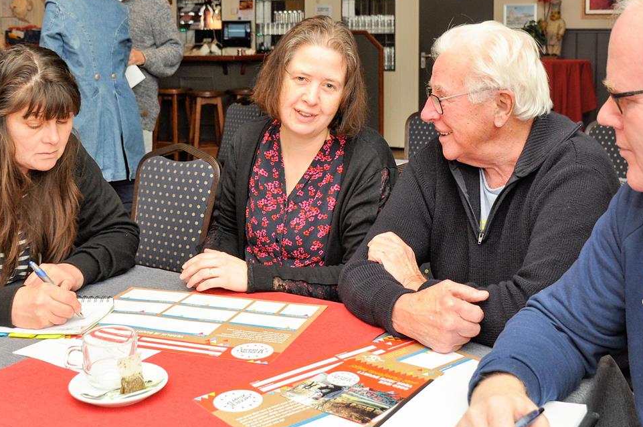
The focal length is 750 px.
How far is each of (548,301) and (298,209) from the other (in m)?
1.12

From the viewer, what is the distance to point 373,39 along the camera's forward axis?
846 centimetres

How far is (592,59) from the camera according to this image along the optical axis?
9126 mm

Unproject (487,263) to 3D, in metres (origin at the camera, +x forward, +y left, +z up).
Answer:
(1.98, -0.44, -0.13)

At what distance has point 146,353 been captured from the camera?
1.53m

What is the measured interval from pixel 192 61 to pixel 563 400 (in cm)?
758

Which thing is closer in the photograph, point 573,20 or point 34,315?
point 34,315

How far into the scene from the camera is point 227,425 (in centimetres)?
122

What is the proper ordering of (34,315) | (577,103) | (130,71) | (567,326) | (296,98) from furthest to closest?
(577,103) > (130,71) > (296,98) > (34,315) > (567,326)

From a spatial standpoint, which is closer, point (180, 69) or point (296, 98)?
point (296, 98)

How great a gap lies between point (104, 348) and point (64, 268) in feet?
2.33

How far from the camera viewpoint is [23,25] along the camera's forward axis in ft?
41.1

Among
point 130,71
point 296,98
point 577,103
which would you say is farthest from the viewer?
point 577,103

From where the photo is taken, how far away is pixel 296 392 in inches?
52.5

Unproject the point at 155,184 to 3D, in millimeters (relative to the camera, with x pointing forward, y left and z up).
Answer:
(3027, 659, 118)

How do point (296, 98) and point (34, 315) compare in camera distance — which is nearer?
point (34, 315)

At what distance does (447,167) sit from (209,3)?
968 cm

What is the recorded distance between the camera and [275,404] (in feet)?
4.23

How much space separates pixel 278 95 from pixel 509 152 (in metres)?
0.81

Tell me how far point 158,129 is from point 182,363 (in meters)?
6.81

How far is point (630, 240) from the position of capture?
1.31 metres

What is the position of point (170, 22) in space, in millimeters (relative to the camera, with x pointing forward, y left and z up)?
(4763, 951, 1205)

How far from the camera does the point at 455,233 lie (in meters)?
2.05
